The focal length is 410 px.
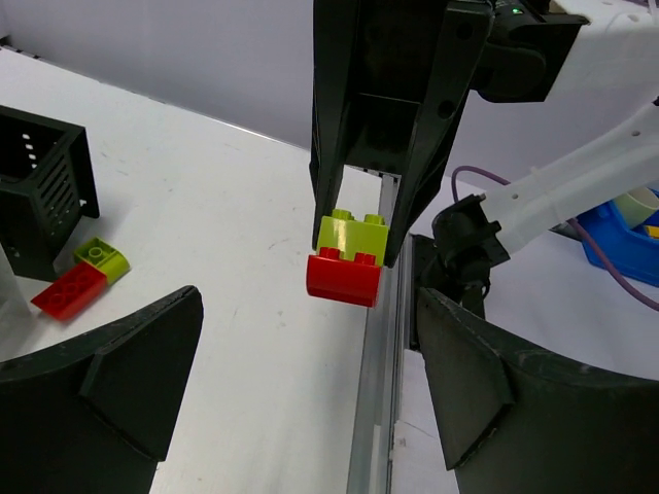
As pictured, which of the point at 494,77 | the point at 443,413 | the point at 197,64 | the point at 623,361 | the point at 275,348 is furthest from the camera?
the point at 197,64

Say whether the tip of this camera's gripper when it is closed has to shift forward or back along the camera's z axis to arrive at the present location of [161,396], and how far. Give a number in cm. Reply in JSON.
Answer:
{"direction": "back", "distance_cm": 3.6}

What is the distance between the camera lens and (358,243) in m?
0.189

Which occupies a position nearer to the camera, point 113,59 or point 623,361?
point 623,361

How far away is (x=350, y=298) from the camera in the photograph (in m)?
0.184

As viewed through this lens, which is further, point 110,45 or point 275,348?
point 110,45

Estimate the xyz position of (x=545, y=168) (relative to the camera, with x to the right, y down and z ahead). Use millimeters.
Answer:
(241, -89, 433)

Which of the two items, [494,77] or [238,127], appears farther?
[238,127]

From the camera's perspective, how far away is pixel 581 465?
0.059 meters

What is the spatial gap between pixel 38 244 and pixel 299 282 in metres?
0.282

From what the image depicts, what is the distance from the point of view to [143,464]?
10.3 cm

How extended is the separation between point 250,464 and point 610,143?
46.5 cm

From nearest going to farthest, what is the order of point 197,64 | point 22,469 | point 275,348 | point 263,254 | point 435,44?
1. point 22,469
2. point 435,44
3. point 275,348
4. point 263,254
5. point 197,64

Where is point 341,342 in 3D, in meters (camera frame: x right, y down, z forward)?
(0.023, 0.109, 0.482)

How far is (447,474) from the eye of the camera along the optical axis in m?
0.415

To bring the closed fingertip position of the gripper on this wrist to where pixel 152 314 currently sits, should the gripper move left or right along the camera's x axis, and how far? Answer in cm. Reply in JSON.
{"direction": "left", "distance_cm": 4.1}

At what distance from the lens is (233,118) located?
0.742 meters

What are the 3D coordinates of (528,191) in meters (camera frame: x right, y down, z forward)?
(0.223, -0.064, 0.433)

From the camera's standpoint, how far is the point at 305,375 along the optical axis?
17.40 inches

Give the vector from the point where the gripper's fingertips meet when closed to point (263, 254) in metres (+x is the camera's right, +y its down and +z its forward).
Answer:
(-0.072, -0.012, 0.382)

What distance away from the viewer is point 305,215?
0.601 meters

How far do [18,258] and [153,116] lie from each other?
1.109 feet

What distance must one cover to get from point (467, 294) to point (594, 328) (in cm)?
24.8

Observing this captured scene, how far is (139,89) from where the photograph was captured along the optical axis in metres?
0.729

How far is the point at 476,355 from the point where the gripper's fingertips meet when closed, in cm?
7.1

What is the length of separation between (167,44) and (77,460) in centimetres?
73.4

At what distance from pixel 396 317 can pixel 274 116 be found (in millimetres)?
424
